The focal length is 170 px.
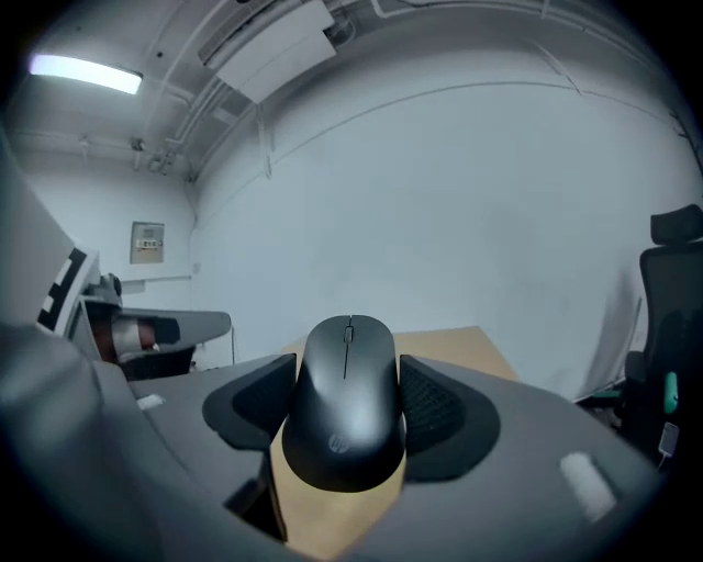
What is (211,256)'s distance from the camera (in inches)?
64.32

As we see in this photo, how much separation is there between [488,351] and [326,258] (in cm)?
91.2

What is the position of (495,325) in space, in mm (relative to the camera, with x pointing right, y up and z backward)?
(723, -241, -630)

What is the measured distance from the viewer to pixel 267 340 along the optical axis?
1.280 meters

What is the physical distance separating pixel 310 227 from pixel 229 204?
1.157 m

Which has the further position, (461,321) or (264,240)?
(264,240)

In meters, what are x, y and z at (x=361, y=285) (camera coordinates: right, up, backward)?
(0.083, -0.055, -0.909)

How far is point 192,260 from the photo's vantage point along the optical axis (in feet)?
5.861

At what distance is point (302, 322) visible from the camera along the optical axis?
3.613 ft

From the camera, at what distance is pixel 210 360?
1.804 meters

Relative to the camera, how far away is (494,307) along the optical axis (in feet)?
2.076

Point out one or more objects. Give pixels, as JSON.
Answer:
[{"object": "computer mouse", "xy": [346, 408]}]

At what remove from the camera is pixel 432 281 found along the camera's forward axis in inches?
29.77

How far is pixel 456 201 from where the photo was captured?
2.233ft

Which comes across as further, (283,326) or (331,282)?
(283,326)

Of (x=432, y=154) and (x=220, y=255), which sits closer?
(x=432, y=154)

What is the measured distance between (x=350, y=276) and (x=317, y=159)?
817 mm

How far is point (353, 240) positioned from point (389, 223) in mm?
219
